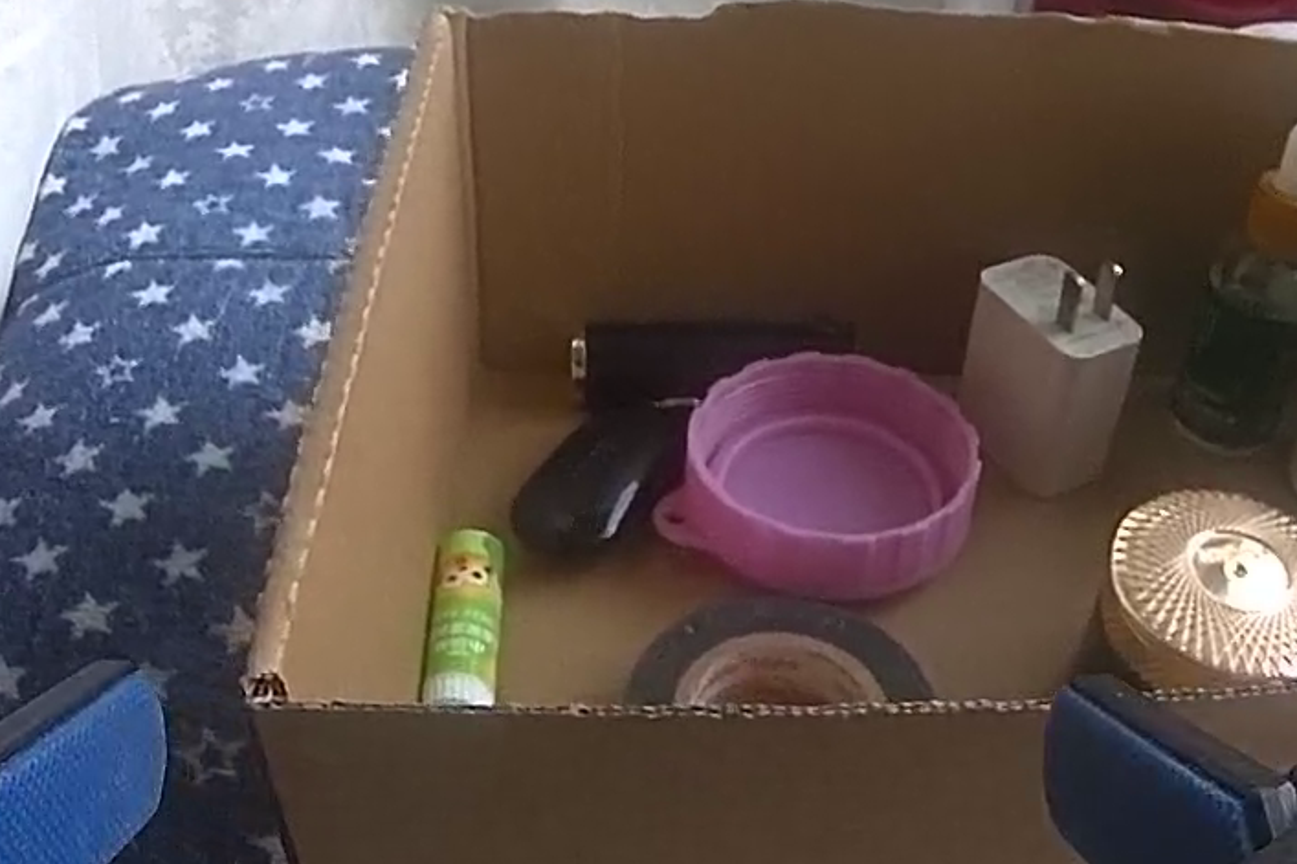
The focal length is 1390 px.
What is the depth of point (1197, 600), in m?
0.264
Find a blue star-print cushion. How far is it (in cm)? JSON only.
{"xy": [123, 345], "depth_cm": 40.4}
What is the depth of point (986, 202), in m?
0.358
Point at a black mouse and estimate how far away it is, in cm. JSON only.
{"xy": [589, 485], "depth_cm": 33.7}
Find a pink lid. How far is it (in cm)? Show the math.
Pixel: (828, 479)
Opposite edges: (687, 438), (973, 520)
Span in pixels = √((973 - 687)² + (520 - 438)²) = 298 px
True span ≈ 7.3 cm
Depth = focal length × true span / span in pixels = 1390 × 7.3 / 298 = 34.1 cm
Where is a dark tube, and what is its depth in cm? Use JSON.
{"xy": [709, 354], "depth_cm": 36.9}
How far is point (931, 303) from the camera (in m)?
0.377
